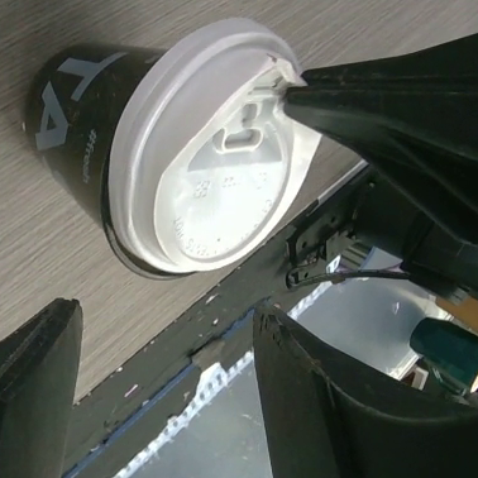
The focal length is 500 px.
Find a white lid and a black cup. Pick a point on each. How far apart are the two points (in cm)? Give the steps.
White lid: at (210, 162), depth ≈ 16.0 cm
Black cup: at (81, 90), depth ≈ 18.2 cm
Gap in the image plane ≈ 5.5 cm
Depth gap = 18.2 - 16.0 = 2.2 cm
Straight-line distance = sqrt(gap in the image plane^2 + depth gap^2) = sqrt(5.5^2 + 2.2^2) = 5.9 cm
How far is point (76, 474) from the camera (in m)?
0.374
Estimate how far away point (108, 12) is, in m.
0.232
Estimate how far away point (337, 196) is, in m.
0.445
